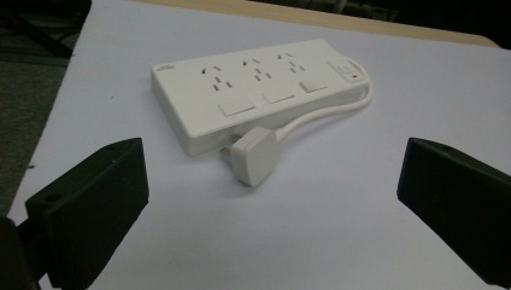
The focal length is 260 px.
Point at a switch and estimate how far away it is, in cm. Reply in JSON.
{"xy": [241, 105], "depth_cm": 21.9}
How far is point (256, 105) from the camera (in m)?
0.22
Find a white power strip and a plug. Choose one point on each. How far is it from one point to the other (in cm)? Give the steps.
White power strip: at (229, 93), depth ≈ 22.6 cm
Plug: at (254, 150), depth ≈ 18.4 cm
Offset in the image plane ≈ 5.3 cm
Depth offset = 22.6 − 18.4 = 4.2 cm
Distance = √(offset in the image plane² + depth offset²) = √(5.3² + 4.2²) = 6.8 cm
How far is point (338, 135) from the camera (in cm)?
25.9
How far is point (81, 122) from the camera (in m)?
0.20
